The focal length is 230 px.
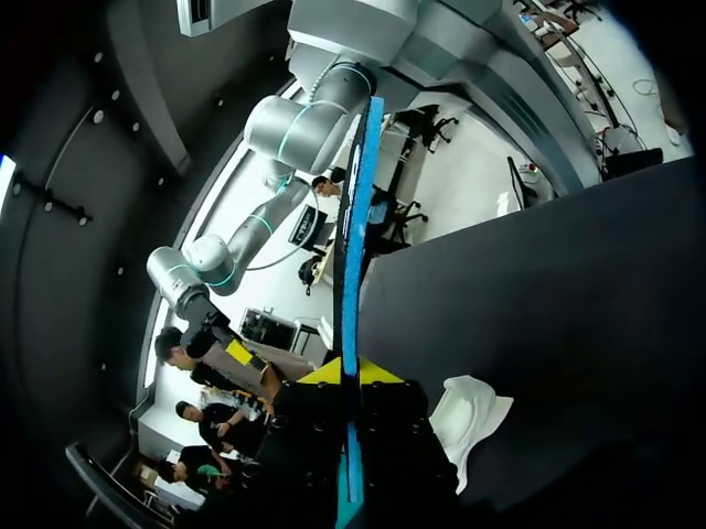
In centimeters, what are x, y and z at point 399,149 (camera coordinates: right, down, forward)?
(90.8, -225.5, 388.7)

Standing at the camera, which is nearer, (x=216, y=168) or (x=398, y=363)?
(x=398, y=363)

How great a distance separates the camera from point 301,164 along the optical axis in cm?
38.2

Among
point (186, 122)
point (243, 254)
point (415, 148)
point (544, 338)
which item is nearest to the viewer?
point (544, 338)

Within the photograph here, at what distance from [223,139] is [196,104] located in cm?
73.8

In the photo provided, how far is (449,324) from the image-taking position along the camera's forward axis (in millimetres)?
483

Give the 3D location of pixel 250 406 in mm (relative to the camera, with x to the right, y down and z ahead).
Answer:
(-1301, 1770, 2445)

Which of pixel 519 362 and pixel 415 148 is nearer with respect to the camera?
pixel 519 362

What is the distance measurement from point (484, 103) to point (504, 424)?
28.51 inches

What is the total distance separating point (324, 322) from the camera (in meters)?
2.91

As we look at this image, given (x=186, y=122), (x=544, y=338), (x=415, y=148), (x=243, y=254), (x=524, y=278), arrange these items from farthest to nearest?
(x=415, y=148) → (x=186, y=122) → (x=243, y=254) → (x=524, y=278) → (x=544, y=338)

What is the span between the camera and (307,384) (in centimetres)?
8.7

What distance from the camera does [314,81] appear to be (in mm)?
442

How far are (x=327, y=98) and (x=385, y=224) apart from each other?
6.766 ft

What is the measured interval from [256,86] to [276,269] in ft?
10.16

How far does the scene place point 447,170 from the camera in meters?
2.39

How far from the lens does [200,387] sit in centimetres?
259.8

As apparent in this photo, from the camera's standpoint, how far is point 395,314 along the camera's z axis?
72.9 cm

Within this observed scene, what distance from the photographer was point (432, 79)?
349 mm

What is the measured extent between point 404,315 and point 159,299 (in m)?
3.00

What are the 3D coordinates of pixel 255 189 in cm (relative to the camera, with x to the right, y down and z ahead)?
(-141.2, -118.9, 308.4)

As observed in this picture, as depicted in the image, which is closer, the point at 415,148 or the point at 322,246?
the point at 322,246

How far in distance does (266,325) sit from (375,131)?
280.9 centimetres
